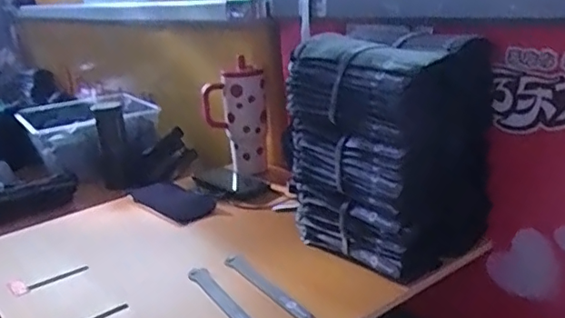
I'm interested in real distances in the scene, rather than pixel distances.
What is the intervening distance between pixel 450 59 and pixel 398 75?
0.245 feet

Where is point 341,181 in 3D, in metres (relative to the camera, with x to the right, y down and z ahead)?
(0.084, 0.031, 0.795)

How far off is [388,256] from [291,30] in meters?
0.74

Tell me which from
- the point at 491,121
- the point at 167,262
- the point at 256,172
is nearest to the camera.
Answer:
the point at 491,121

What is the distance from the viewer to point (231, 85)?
1304mm

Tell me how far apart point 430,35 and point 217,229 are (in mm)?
494

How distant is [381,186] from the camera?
74.6cm

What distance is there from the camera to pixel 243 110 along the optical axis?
1308mm

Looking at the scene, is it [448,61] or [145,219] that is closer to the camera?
[448,61]

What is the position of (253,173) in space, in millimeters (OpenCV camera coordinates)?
(-64, 32, 1267)

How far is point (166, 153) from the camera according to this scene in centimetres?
154.4

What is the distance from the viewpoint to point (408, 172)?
71.8 cm

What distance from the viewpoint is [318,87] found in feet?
2.71

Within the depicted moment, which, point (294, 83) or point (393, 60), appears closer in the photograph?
point (393, 60)

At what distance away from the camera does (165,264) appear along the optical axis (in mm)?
984

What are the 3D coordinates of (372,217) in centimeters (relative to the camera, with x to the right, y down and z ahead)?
(12.2, 7.9, 76.4)

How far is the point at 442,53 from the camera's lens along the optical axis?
2.504 feet

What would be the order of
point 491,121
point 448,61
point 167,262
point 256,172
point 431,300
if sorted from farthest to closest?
1. point 256,172
2. point 431,300
3. point 167,262
4. point 491,121
5. point 448,61

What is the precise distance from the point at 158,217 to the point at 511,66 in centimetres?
65.2

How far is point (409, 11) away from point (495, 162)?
432mm

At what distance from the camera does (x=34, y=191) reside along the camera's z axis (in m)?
1.41

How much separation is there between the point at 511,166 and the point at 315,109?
0.969ft

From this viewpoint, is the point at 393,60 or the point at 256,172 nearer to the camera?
the point at 393,60
